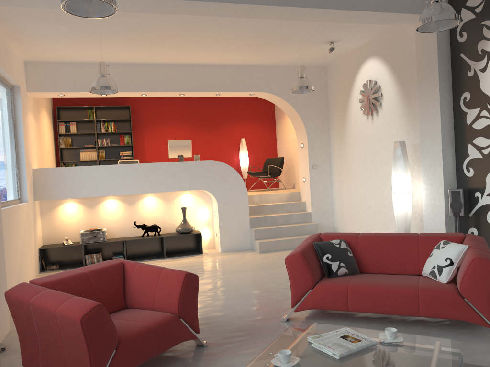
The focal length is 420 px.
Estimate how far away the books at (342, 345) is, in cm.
281.7
